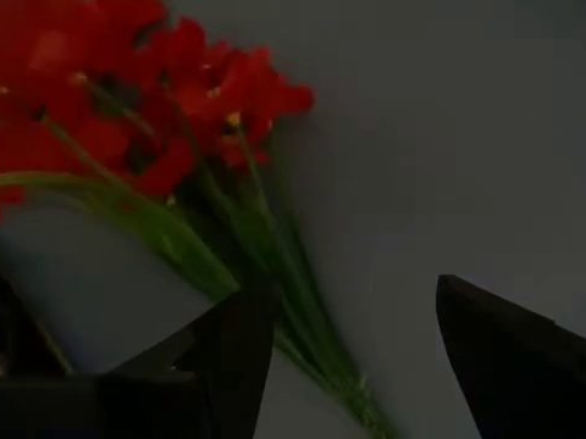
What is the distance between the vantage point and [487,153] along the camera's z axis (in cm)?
15.0

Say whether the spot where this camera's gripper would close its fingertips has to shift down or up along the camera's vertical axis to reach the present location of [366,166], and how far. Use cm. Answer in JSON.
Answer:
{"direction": "up", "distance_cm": 4.1}

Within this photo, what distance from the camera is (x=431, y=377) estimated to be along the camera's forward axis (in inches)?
6.89

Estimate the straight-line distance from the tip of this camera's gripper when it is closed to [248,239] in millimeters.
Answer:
67

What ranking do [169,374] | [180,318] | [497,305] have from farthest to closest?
[180,318]
[497,305]
[169,374]

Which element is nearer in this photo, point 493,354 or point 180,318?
point 493,354

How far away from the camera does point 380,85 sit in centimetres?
14.8

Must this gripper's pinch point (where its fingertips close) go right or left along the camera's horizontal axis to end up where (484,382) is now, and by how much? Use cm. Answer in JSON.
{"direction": "right", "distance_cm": 2.1}

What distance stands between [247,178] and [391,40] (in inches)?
2.95

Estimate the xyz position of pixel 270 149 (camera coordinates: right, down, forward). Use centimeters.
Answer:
(-0.9, -2.8, 15.8)

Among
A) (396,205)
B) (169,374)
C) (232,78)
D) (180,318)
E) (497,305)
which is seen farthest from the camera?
(180,318)

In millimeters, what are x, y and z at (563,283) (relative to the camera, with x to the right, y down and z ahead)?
(115, 27, 159)

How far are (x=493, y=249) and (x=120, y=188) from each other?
0.490ft

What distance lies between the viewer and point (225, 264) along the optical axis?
0.550ft

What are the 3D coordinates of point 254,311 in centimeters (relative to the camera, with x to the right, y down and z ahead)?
(-0.8, 1.9, 8.3)

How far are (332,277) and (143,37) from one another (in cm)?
11.9

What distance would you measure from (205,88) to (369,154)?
0.065 meters

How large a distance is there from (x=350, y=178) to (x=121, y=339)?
0.126m

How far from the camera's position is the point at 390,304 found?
0.552 ft

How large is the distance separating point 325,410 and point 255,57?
15.5 cm

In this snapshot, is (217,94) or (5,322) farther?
(5,322)

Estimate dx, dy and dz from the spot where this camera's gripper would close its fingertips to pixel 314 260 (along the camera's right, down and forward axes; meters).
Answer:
(-0.009, -0.003, 0.059)

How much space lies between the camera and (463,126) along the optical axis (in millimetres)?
149

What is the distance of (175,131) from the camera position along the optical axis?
147mm

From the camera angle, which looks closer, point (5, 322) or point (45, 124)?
point (45, 124)

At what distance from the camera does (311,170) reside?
0.158m

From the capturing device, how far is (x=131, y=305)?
0.586ft
